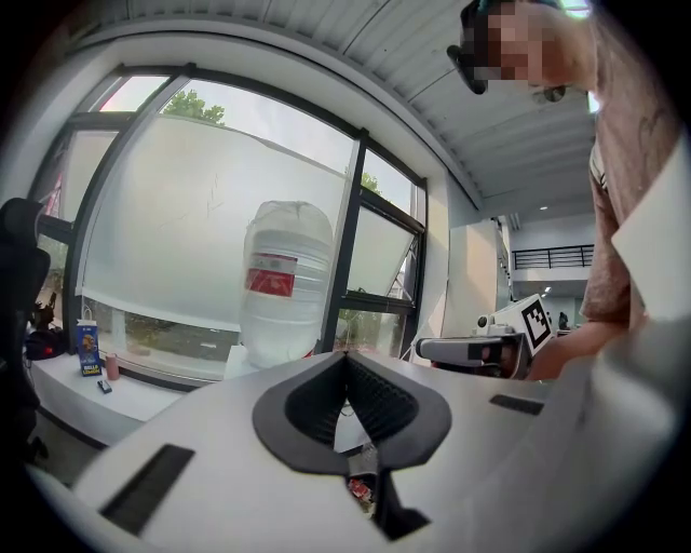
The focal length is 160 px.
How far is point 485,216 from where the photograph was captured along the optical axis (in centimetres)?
198.8

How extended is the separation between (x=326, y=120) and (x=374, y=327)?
6.103ft

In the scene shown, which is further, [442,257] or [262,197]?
[442,257]

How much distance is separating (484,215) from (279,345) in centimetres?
301.7

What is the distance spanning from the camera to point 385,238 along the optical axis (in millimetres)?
1419

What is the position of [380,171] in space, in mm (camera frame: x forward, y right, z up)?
(1433, 347, 991)

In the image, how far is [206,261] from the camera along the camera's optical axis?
72.2 centimetres

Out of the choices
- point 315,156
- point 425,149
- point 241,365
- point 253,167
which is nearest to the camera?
point 241,365

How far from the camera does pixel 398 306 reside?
135.3 centimetres

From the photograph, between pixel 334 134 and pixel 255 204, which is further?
pixel 334 134

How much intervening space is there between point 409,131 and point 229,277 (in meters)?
1.841

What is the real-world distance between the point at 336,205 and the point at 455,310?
1268 millimetres

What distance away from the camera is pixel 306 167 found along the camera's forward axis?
1.016m

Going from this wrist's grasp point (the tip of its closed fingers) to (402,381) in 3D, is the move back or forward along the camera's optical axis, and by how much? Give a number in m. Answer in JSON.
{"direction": "back", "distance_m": 0.045}

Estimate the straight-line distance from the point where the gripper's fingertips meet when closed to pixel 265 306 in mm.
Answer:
325

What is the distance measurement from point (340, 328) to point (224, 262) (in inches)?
35.51

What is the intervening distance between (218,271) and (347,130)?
150.0cm

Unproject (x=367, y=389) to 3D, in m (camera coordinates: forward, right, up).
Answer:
(0.082, 0.013, -0.067)

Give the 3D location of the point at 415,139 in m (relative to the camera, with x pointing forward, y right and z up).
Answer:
(1.204, 0.650, 1.232)

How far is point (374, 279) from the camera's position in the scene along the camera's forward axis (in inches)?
52.91

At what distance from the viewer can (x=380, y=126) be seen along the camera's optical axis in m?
1.155

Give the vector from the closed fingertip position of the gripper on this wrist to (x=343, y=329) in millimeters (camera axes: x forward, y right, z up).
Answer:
(1119, -17, -395)

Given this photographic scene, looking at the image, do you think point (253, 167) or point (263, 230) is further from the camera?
point (253, 167)

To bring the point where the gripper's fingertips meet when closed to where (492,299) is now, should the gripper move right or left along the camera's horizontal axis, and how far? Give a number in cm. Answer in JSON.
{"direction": "right", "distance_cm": 107.9}

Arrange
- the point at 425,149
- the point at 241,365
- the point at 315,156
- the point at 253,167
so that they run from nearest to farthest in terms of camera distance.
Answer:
the point at 241,365 < the point at 253,167 < the point at 315,156 < the point at 425,149

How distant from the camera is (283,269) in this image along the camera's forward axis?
0.378m

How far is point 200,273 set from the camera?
2.302 feet
